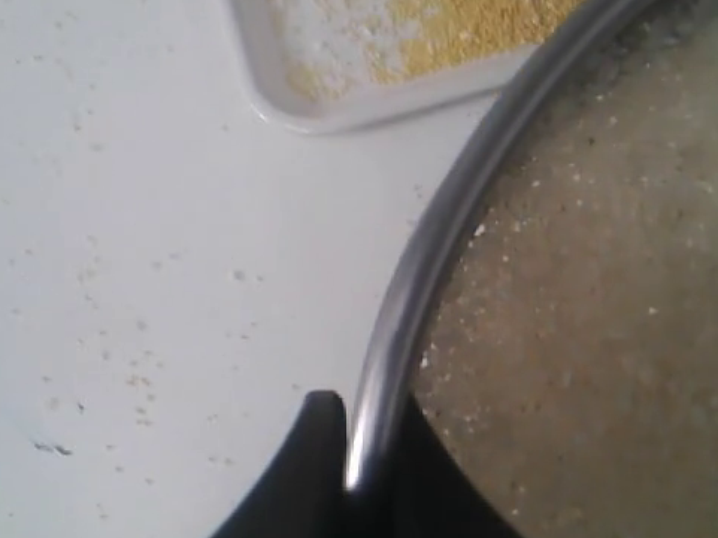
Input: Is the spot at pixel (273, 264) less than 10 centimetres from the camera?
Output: nope
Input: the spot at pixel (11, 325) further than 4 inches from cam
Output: yep
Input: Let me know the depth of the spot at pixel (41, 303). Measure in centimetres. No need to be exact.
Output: 28 centimetres.
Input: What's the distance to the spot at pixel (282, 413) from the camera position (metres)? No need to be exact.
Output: That's 0.26 metres.
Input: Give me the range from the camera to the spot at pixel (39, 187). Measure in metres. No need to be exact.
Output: Its depth is about 0.30 metres.
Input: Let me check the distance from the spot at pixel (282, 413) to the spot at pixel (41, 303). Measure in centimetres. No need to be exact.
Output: Approximately 10 centimetres.
